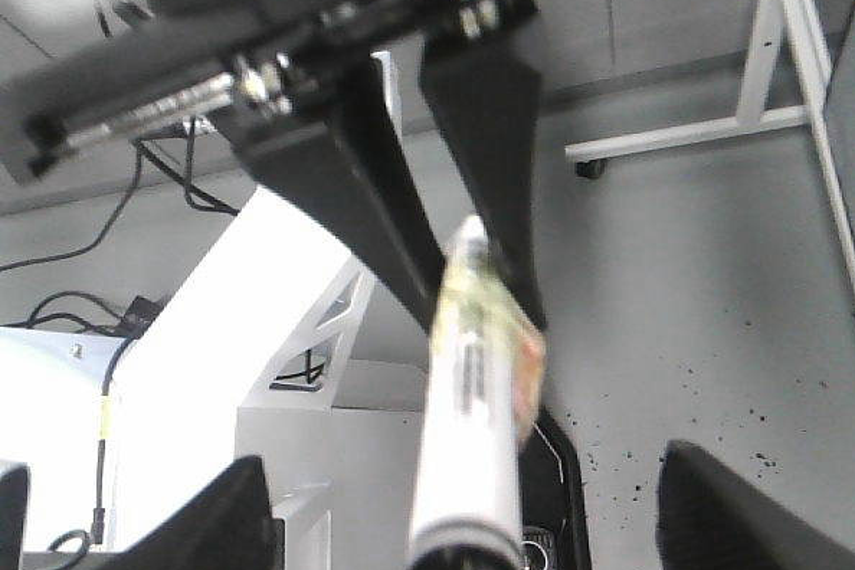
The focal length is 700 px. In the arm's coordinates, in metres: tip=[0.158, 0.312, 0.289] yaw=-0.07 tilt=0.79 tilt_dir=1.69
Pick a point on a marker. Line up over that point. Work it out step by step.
Marker: at (469, 452)
Where the gripper would land: (470, 500)
Error right in the picture: about 0.005 m
Error up in the picture: about 0.003 m
Picture right, in the arm's axes = (cos(yaw), sin(yaw)) = (cos(-0.07), sin(-0.07)) = (0.998, -0.070)
Picture up, in the arm's axes = (-sin(yaw), cos(yaw)) = (0.070, 0.998)
Move = error right * picture right + error up * picture up = 0.005 * (0.998, -0.070) + 0.003 * (0.070, 0.998) = (0.005, 0.003) m
Goal = tip + move = (0.158, 0.312) + (0.005, 0.003) = (0.163, 0.315) m
Distance to move = sqrt(0.005^2 + 0.003^2) = 0.006 m
Lined up already (within 0.02 m)? 0.006 < 0.02, so yes
